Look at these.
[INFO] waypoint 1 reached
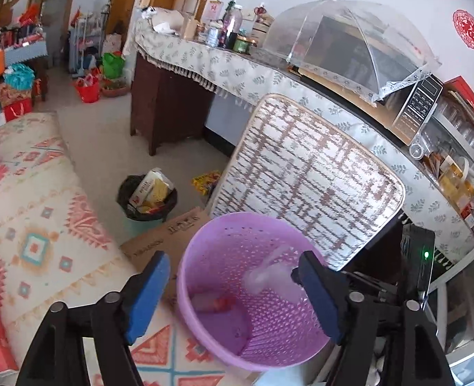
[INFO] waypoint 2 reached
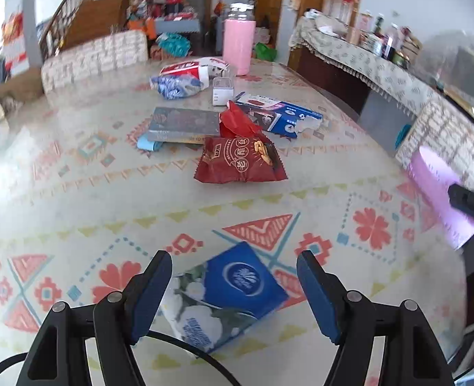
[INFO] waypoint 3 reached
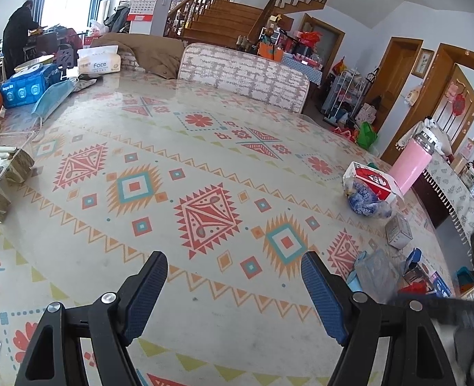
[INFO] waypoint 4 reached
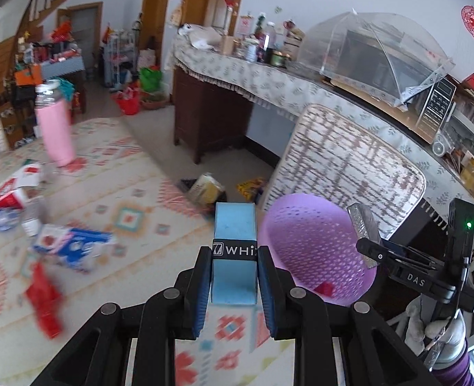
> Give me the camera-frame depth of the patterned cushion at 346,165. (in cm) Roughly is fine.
51cm or so.
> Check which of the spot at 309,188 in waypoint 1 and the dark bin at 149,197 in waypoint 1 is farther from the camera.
The dark bin at 149,197 in waypoint 1, it's more distant.
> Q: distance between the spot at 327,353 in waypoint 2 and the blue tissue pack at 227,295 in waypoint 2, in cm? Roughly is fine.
I'd say 9cm.
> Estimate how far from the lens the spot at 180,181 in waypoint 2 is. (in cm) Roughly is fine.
Maybe 22cm.
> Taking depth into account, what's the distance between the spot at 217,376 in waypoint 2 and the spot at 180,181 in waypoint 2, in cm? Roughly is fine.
Around 18cm, point to point.
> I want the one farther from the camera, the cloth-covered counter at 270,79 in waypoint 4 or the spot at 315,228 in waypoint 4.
The cloth-covered counter at 270,79 in waypoint 4 is further.
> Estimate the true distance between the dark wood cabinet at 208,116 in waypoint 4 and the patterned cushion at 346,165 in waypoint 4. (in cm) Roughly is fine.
119cm or so.
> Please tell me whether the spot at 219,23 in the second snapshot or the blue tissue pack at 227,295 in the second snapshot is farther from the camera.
My answer is the spot at 219,23 in the second snapshot.
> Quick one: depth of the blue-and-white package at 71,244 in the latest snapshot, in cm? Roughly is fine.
Roughly 20cm from the viewpoint.
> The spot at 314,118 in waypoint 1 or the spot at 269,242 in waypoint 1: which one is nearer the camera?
The spot at 269,242 in waypoint 1 is in front.
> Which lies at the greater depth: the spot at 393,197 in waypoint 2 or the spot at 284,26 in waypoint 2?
That would be the spot at 284,26 in waypoint 2.
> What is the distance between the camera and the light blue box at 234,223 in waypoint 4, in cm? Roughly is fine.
13cm, roughly.
